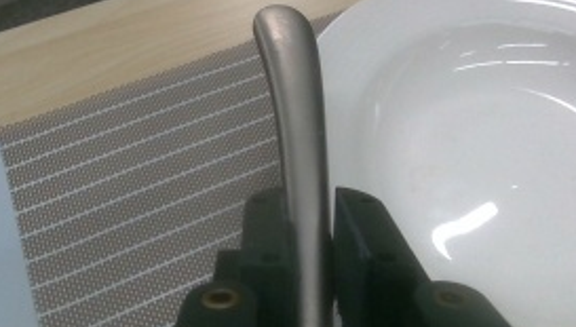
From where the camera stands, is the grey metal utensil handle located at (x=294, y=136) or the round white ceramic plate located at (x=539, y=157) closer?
The grey metal utensil handle.
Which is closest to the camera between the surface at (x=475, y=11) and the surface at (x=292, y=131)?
The surface at (x=292, y=131).
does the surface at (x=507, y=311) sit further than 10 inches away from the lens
No.
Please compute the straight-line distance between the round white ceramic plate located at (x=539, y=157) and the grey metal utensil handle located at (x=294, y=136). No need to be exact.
6 inches.
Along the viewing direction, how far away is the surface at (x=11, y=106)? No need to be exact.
10 inches.
